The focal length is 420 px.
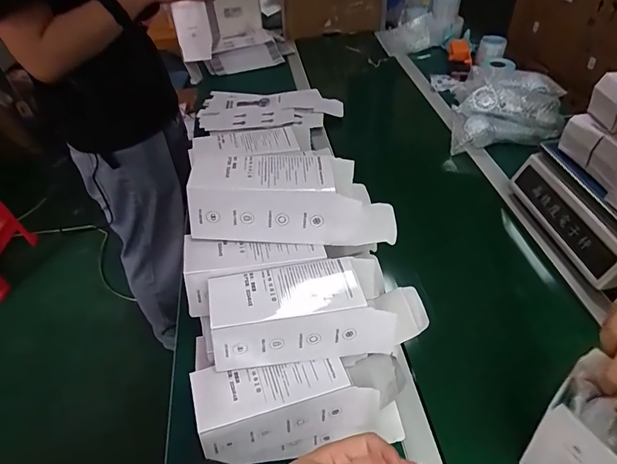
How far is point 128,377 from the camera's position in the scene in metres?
1.870

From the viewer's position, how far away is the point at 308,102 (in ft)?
3.558

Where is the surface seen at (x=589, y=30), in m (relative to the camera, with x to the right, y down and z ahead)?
(1.009, -0.721, 1.508)

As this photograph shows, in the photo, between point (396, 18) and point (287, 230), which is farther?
point (396, 18)

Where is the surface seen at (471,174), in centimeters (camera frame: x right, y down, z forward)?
(39.6, -14.0, 101.7)

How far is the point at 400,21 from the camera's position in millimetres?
1495

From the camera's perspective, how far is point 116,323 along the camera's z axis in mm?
1797

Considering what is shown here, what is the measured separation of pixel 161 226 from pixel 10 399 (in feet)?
4.119

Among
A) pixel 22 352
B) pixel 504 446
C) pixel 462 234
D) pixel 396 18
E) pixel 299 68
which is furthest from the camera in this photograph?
pixel 22 352

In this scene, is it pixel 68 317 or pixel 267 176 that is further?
pixel 68 317

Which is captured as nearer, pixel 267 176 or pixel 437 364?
pixel 267 176

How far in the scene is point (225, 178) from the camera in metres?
0.465

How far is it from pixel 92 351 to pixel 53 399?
0.249 m

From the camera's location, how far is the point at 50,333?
1758 mm

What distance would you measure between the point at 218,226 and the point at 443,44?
1198 millimetres

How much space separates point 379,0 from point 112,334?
1.693 m

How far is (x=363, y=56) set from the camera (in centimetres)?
149.5

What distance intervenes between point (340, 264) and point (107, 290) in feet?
5.073

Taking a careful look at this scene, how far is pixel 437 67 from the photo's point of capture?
1.348 metres

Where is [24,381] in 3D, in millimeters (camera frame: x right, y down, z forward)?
(-1179, 621, 1745)

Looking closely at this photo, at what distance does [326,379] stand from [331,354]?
0.027 m

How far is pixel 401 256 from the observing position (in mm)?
1037

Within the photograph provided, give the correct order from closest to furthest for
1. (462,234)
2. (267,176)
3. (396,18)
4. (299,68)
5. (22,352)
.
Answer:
(267,176)
(462,234)
(299,68)
(396,18)
(22,352)
